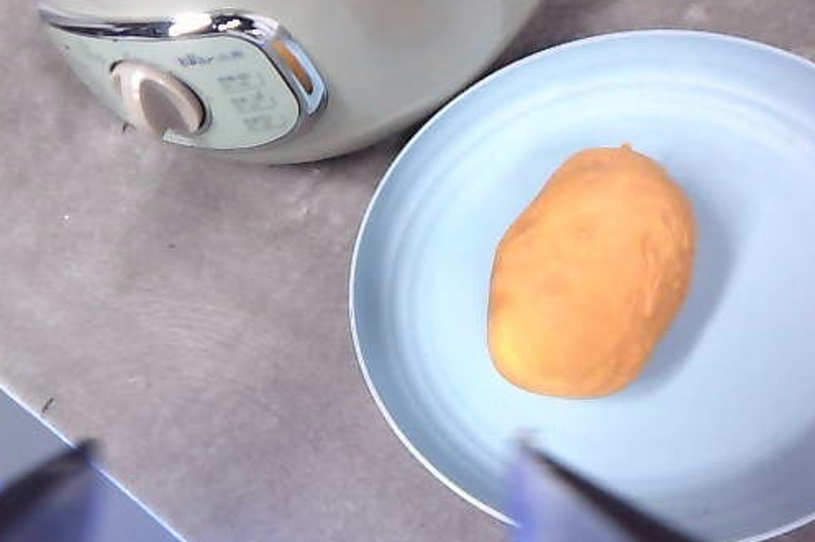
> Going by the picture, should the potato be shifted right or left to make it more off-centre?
Right.
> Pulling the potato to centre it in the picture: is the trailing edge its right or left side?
Right.
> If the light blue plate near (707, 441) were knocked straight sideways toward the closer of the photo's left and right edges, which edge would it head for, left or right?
Right.
